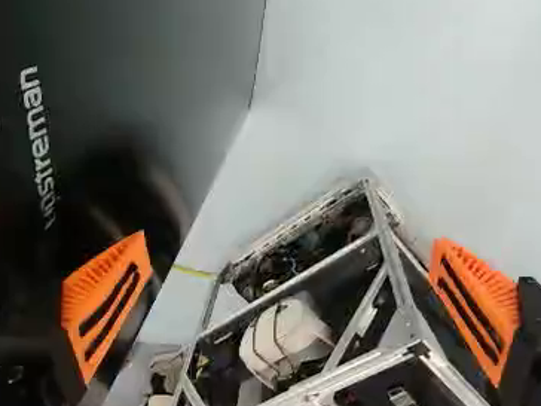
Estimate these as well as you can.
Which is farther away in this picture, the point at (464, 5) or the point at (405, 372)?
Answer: The point at (464, 5).
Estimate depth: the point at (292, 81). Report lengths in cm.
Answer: 83.9 centimetres.
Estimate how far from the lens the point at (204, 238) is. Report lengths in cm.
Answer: 112.5 centimetres.
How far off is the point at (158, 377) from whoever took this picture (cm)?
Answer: 146.6 centimetres.
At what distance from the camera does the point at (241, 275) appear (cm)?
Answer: 106.4 centimetres.
